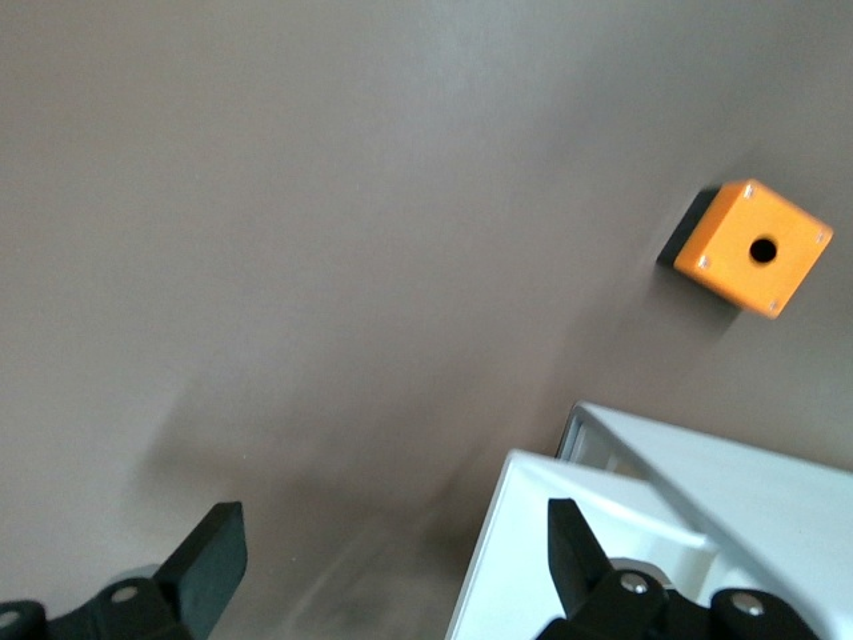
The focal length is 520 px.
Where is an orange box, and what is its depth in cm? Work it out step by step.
Position in the image: (744, 240)
Endpoints: (690, 209), (801, 280)
Size in the image = sqrt((801 - 690)^2 + (280 - 209)^2) = 132 px
True size: about 9.7 cm
Depth = focal length * true size / size in the image = 520 * 9.7 / 132 = 38.2 cm
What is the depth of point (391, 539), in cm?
48.1
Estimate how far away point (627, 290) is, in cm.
44.2
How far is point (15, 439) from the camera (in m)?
0.455
